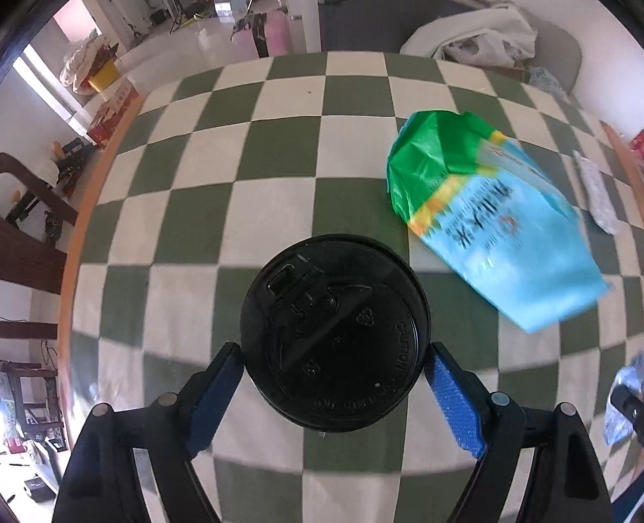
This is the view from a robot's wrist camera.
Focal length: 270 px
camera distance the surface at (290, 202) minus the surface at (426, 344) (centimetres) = 11.6
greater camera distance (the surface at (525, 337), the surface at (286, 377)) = surface at (525, 337)
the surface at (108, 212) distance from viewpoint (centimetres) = 24.1
